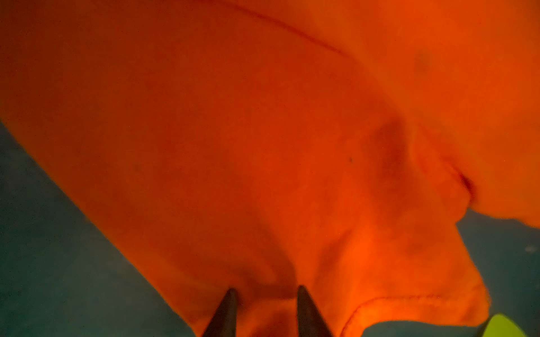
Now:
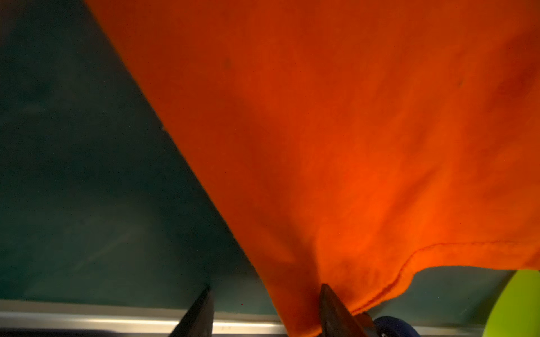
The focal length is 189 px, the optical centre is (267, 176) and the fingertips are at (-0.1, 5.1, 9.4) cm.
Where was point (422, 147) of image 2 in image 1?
[333, 211]
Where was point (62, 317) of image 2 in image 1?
out of view
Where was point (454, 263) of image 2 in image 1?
[400, 317]
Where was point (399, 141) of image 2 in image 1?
[309, 207]
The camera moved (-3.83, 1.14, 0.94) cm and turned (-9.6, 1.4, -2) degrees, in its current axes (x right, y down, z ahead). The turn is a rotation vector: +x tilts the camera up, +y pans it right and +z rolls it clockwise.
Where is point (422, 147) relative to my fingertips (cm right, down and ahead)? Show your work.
In image 1: (333, 211)
Lens distortion: small
Corrected for the turn = (333, 211) rotated by (9.6, -1.4, 2) degrees = (326, 181)
Shift in x = 326 - 422 = -96 px
Pixels from centre = 326 - 267 = 59 px
Depth = (focal length · move right - pixels from centre · move ahead) / shift = (189 · (-3.83) - 59 · 0.94) / (-96) = (-723.87 - 55.46) / (-96) = -779.33 / (-96) = 8.1 cm
Right of the camera = (x - centre x) · depth / focal length = (422 - 267) · 8.1 / 189 = 6.6 cm
Down from the camera = (y - centre y) · depth / focal length = (147 - 176) · 8.1 / 189 = -1.2 cm
Offset = (right, down, depth) - fingertips = (6.6, -1.2, 8.1) - (-0.1, 5.1, 9.4) = (6.7, -6.3, -1.3) cm
Between the fingers? no
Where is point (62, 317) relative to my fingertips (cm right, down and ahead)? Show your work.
In image 1: out of view, so can't triangulate
Depth ≈ 8.4 cm
Right of the camera ≈ -9.2 cm
Down from the camera ≈ 5.8 cm
Offset = (right, down, depth) - fingertips = (-9.2, 5.8, 8.4) - (-0.1, 5.1, 9.4) = (-9.1, 0.7, -1.0) cm
Between the fingers? no
